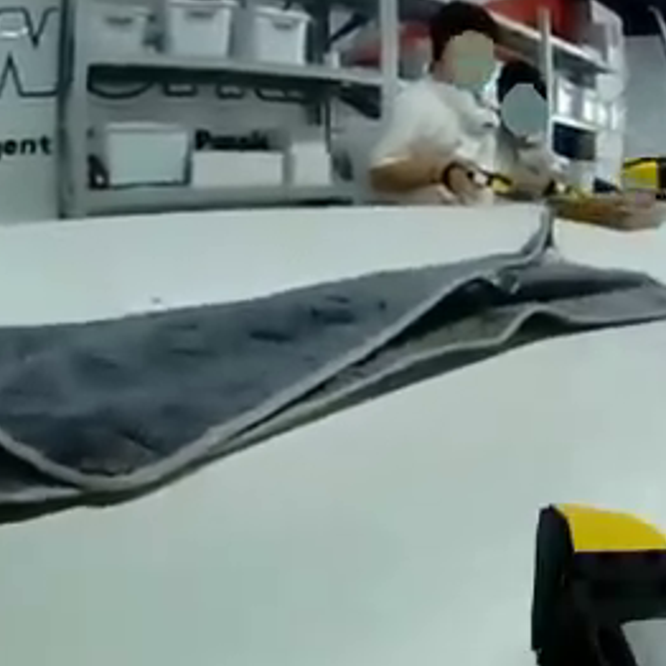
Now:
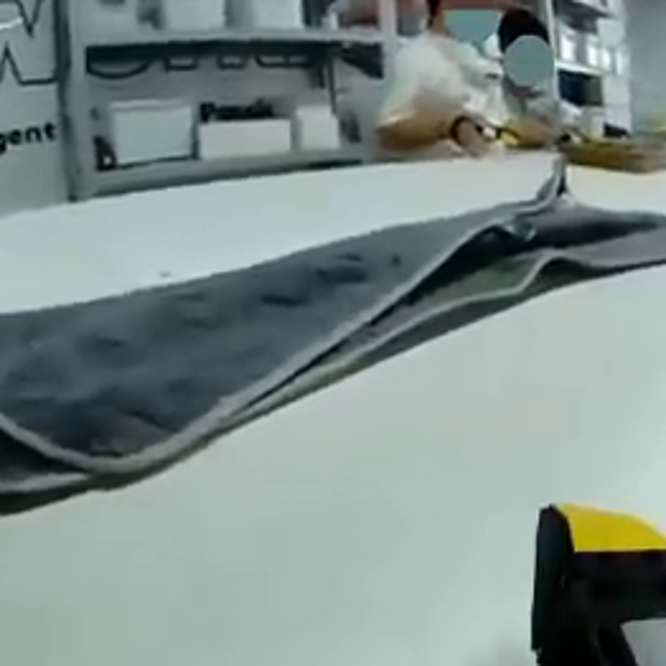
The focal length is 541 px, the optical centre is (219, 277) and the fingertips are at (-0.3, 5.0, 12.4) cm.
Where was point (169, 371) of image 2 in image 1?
[162, 396]
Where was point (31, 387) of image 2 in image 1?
[26, 401]
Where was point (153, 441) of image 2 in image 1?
[144, 463]
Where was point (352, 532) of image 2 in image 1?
[339, 559]
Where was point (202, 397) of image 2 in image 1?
[192, 424]
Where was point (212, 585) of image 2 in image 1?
[201, 602]
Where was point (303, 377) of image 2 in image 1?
[292, 411]
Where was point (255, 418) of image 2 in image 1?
[244, 447]
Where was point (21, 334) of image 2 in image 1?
[17, 348]
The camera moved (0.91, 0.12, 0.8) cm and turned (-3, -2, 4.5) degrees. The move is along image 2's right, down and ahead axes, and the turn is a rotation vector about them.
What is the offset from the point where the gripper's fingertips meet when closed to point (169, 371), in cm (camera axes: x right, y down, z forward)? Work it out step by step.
Same point in image 1: (162, 396)
Lens distortion: small
Corrected for the turn = (162, 396) rotated by (3, 2, -4.5) degrees = (190, 370)
Disparity in x = 190 - 169 = 21 px
Pixels from centre = 190 - 219 = -29 px
Depth = (focal length · move right - pixels from centre · move ahead) / disparity = (541 · 0.91 - (-29) · 0.8) / 21 = (492.31 - (-23.2)) / 21 = 515.51 / 21 = 24.5 cm
Right of the camera = (x - centre x) · depth / focal length = (169 - 219) · 24.5 / 541 = -2.3 cm
Down from the camera = (y - centre y) · depth / focal length = (371 - 277) · 24.5 / 541 = 4.3 cm
Offset = (right, down, depth) - fingertips = (-2.3, 4.3, 24.5) - (-0.3, 5.0, 12.4) = (-2.0, -0.7, 12.1) cm
Is that point where the fingertips would close? no
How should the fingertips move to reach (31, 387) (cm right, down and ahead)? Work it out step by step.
Same point in image 1: (26, 401)
Lens distortion: large, but it mostly cancels out here
Corrected for the turn = (26, 401) rotated by (3, 2, -4.5) degrees = (58, 384)
Disparity in x = 58 - 31 = 27 px
Pixels from centre = 58 - 219 = -161 px
Depth = (focal length · move right - pixels from centre · move ahead) / disparity = (541 · 0.91 - (-161) · 0.8) / 27 = (492.31 - (-128.8)) / 27 = 621.11 / 27 = 23.0 cm
Right of the camera ≈ -8.5 cm
Down from the camera ≈ 4.9 cm
Offset = (right, down, depth) - fingertips = (-8.5, 4.9, 23.0) - (-0.3, 5.0, 12.4) = (-8.2, -0.1, 10.6) cm
Is that point where the fingertips would close? no
